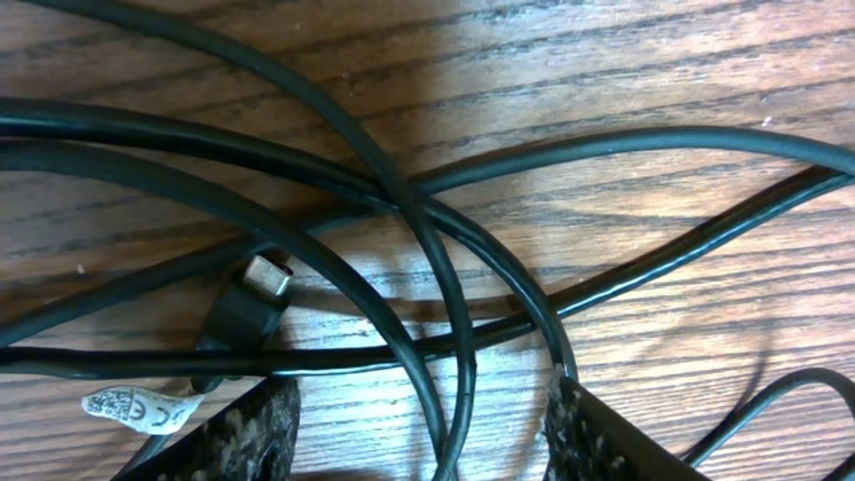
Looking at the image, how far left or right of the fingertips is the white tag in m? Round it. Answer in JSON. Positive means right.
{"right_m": -0.05}
